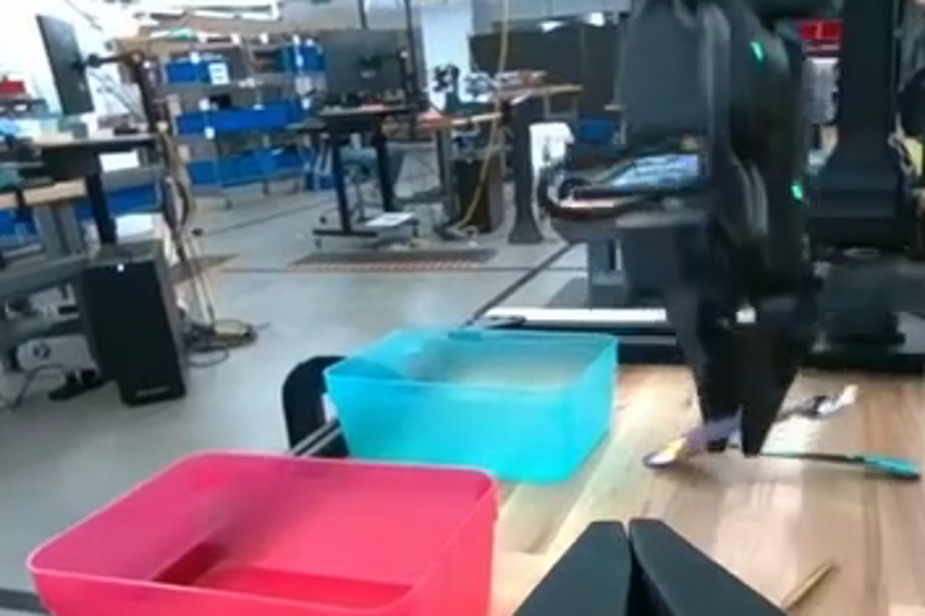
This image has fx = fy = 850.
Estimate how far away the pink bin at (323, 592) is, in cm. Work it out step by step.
Actual size ≈ 20.0 cm
Endpoints: (32, 570), (486, 605)
Size in pixels = √((486 − 32)² + (605 − 570)²) = 455 px
Distance = focal length × actual size ÷ size in pixels = 850 × 20.0 ÷ 455 = 37.4 cm
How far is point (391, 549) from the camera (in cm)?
46.3
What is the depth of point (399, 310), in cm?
413.9
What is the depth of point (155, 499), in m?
0.431
